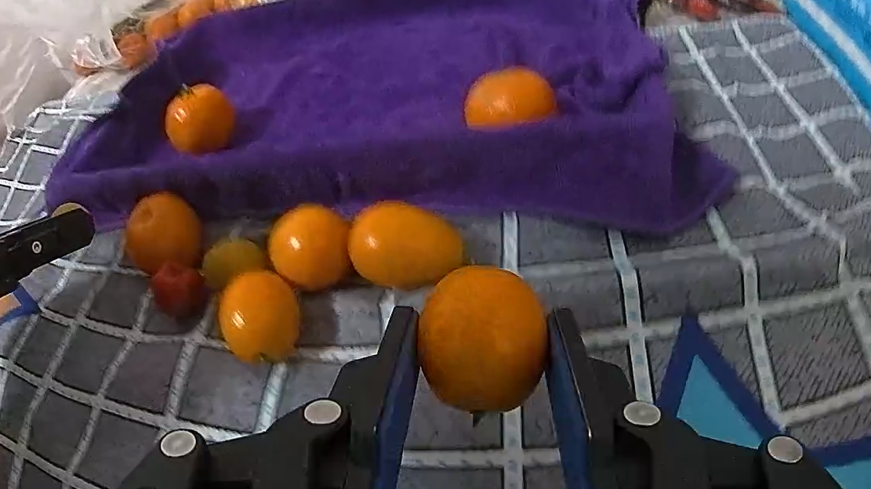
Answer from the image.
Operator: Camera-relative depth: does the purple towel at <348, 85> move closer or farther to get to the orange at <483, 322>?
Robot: closer
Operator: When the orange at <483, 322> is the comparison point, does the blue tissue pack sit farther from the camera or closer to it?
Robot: farther
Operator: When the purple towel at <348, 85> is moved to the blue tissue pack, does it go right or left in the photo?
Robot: right
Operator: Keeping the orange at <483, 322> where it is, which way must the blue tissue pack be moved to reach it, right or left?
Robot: left
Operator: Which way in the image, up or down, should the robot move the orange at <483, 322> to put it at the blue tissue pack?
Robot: up
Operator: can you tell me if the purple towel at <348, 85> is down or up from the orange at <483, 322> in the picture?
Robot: up
